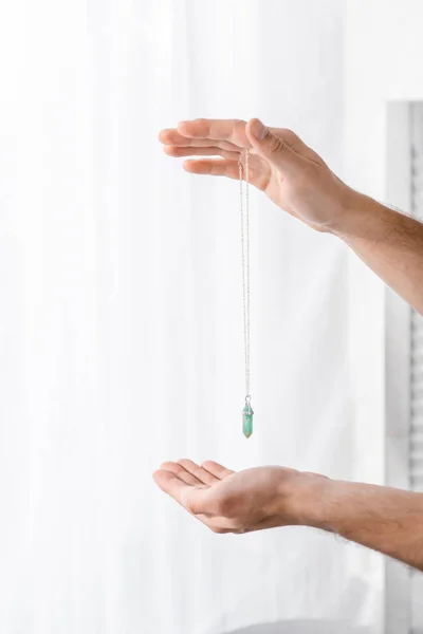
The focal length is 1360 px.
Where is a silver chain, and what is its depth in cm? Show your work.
Pixel: (244, 259)
Opposite edges: (244, 151), (249, 398)
Apparent size = √((249 - 244)² + (398 - 151)²) = 247 px
Physical size ≈ 22.5 cm
Distance from the camera = focal length × physical size / apparent size = 1360 × 22.5 / 247 = 123.9 cm
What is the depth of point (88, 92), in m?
1.067
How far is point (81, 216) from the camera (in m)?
1.075
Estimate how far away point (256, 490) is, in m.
0.899
